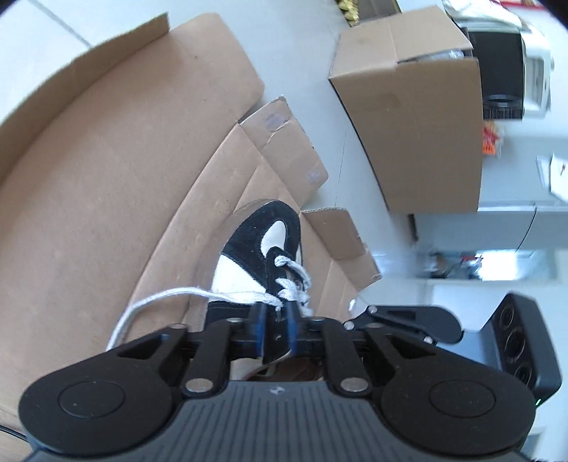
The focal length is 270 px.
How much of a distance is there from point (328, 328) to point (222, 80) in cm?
25.1

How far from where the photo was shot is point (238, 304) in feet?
0.615

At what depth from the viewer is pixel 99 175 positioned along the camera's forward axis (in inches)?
5.80

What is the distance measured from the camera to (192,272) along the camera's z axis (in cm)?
21.6

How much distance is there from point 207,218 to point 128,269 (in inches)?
3.46

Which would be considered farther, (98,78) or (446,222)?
(446,222)

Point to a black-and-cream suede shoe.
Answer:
(247, 255)

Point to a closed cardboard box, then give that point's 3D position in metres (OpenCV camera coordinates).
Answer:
[418, 124], at (0.325, -0.276, 0.496)

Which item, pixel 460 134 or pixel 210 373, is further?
pixel 460 134

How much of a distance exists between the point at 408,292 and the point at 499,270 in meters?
2.671

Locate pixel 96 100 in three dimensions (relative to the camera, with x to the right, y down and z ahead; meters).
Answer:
(-0.130, -0.104, 0.136)

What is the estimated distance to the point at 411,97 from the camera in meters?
0.440

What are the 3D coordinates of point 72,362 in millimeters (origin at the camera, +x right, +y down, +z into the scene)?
(-137, 79, 124)

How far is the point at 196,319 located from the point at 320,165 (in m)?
0.251

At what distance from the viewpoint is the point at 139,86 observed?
0.534 feet

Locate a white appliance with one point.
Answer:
(532, 64)

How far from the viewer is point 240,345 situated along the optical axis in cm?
9.6

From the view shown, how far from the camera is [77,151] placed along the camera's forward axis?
0.431 ft

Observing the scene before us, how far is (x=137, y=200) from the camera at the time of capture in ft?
0.572

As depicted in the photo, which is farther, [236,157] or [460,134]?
[460,134]
